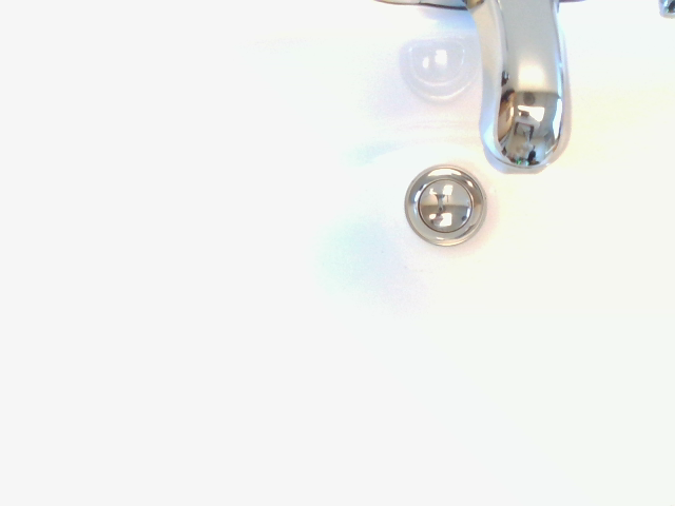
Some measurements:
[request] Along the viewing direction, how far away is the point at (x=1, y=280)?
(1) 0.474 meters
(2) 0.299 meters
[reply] (1) 0.474 meters
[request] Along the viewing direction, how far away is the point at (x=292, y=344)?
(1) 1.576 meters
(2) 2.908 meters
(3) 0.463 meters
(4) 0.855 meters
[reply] (3) 0.463 meters
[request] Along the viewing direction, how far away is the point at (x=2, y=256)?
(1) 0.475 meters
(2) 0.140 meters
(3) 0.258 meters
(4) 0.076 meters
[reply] (1) 0.475 meters
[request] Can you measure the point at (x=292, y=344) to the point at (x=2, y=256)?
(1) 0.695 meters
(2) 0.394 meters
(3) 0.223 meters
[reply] (3) 0.223 meters
